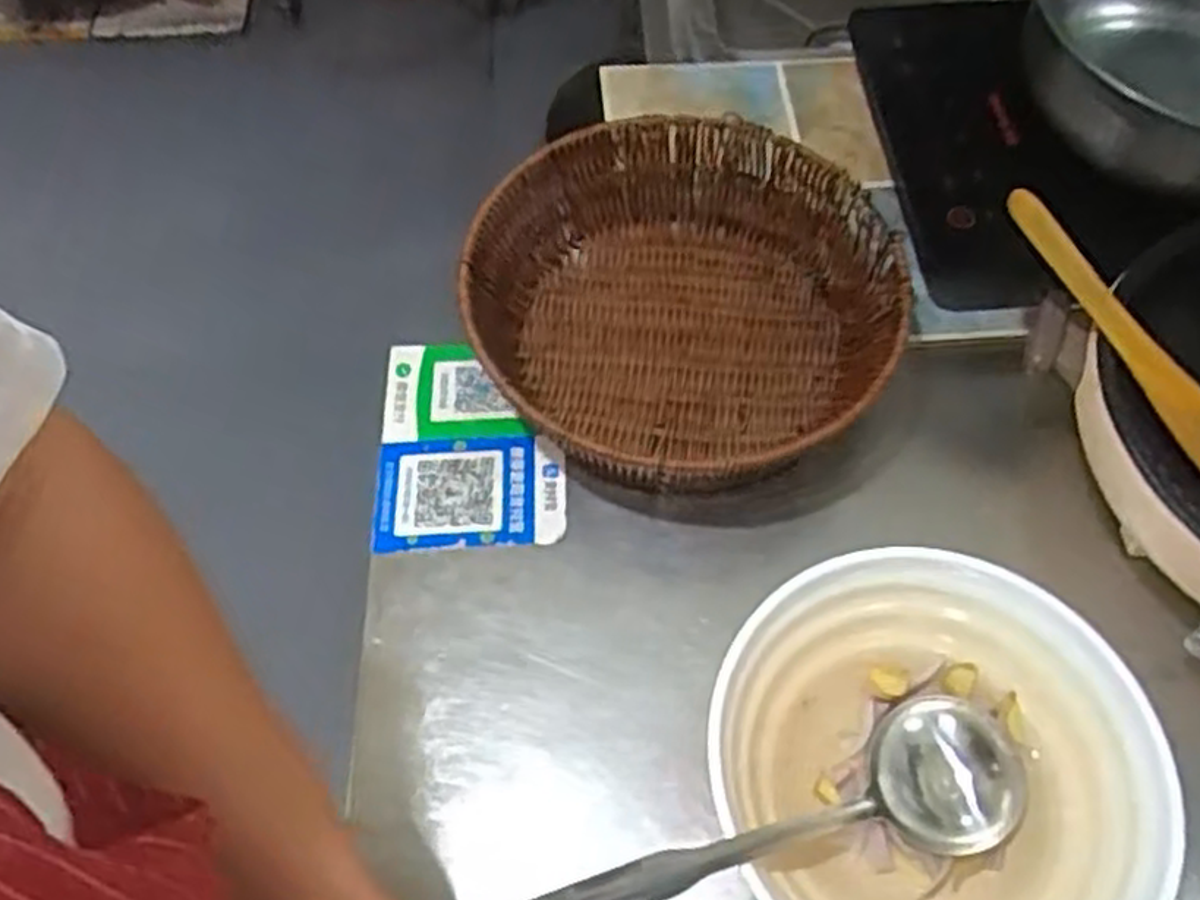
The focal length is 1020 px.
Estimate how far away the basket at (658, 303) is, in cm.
69.5
